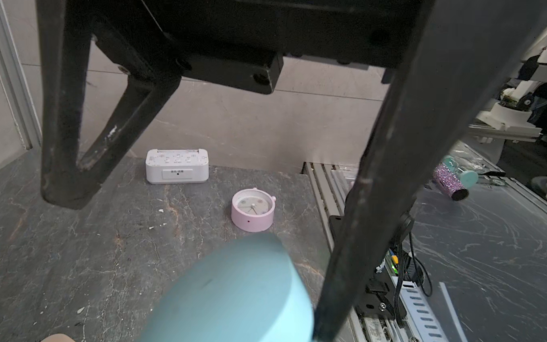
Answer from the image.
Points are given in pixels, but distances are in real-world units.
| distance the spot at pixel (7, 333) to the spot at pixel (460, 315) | 61.6 cm. |
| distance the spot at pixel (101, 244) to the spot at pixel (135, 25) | 43.4 cm. |
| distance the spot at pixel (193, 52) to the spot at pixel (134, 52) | 2.3 cm. |
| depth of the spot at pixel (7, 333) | 28.9 cm. |
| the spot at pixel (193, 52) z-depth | 11.2 cm. |
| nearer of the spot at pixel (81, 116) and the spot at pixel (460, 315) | The spot at pixel (81, 116). |
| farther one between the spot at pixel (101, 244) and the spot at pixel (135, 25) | The spot at pixel (101, 244). |
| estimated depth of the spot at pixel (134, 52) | 10.2 cm. |
